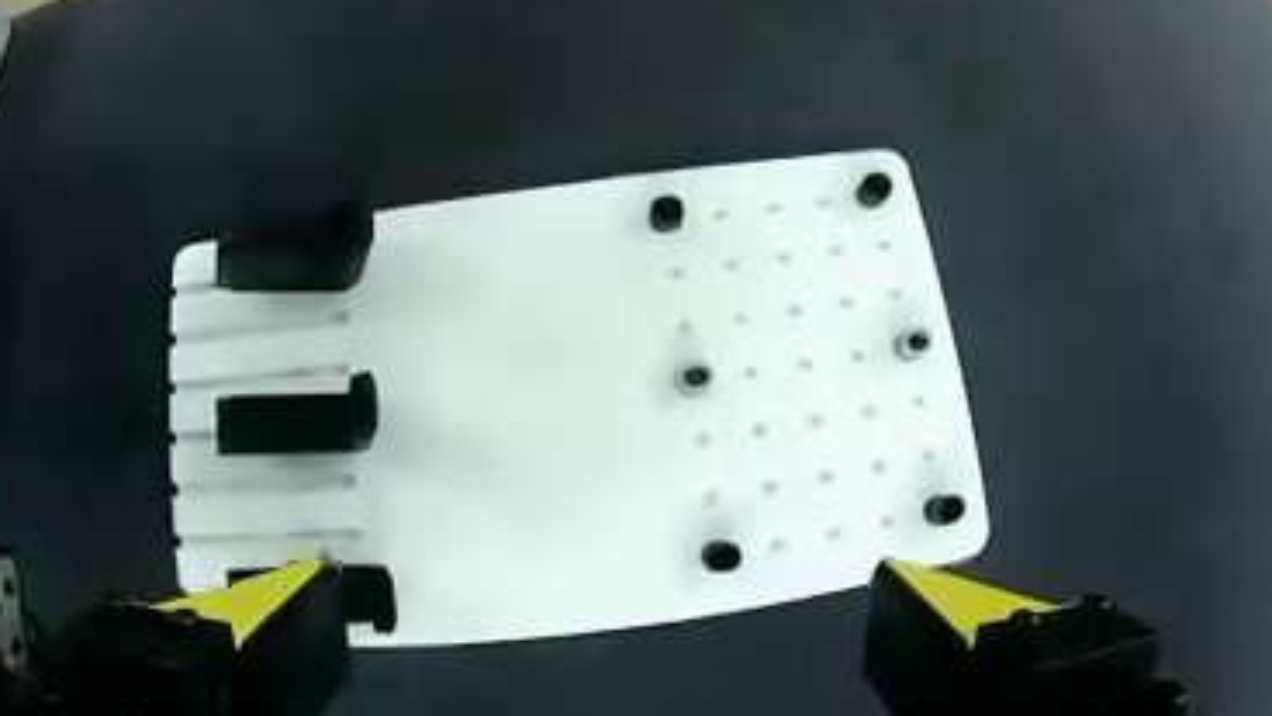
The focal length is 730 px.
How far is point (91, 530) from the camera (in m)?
0.234
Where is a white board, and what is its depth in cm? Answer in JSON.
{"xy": [547, 485], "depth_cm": 23.7}
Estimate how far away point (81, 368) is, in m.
0.252
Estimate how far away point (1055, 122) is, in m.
0.282
